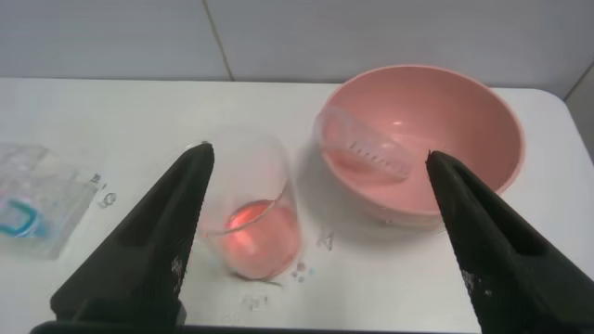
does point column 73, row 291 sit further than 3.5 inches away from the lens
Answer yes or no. no
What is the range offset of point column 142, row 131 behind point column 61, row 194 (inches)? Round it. The gap is 2 inches.
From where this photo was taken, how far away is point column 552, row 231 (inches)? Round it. Roughly 10 inches from the viewpoint.
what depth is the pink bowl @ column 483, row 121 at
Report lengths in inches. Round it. I'd say 10 inches.
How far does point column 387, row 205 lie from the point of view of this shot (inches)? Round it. 8 inches from the camera.
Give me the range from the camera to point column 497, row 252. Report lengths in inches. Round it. Roughly 3 inches from the viewpoint.
